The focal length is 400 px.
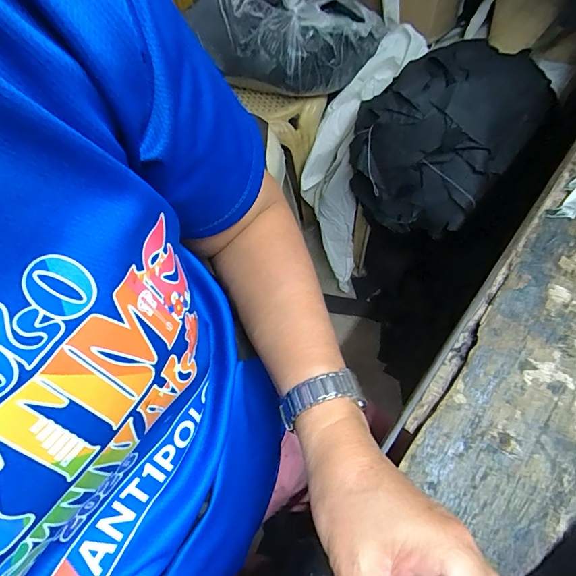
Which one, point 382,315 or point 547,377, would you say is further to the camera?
point 382,315

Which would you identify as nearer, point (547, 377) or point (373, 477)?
point (373, 477)

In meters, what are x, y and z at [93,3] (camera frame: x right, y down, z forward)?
(-0.068, -0.099, 0.140)

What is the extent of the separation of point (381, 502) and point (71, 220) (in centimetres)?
18.9

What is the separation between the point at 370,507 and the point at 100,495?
5.30 inches

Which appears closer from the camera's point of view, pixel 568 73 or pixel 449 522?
pixel 449 522

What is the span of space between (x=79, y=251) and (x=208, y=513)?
0.195 metres

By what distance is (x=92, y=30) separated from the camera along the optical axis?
140 mm

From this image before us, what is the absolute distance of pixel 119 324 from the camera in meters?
0.172

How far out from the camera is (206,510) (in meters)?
0.262

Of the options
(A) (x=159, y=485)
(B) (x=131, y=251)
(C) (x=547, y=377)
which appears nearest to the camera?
(B) (x=131, y=251)

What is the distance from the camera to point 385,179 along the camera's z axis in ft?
2.695

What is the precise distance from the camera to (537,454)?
0.320 metres

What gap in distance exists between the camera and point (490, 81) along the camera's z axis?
2.219 feet

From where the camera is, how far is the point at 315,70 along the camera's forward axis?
92.9 centimetres

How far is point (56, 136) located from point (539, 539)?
1.273ft

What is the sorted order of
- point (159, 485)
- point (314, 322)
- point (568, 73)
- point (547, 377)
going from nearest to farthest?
point (159, 485) → point (314, 322) → point (547, 377) → point (568, 73)

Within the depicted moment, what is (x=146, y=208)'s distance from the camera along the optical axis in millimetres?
183

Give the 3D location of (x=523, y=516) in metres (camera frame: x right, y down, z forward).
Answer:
(0.177, 0.172, 0.303)

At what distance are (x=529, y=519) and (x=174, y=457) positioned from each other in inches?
10.54

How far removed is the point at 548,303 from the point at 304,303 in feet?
0.794

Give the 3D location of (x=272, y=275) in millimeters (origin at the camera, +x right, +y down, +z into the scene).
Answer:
(-11, -9, 293)

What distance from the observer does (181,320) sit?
21.0 centimetres
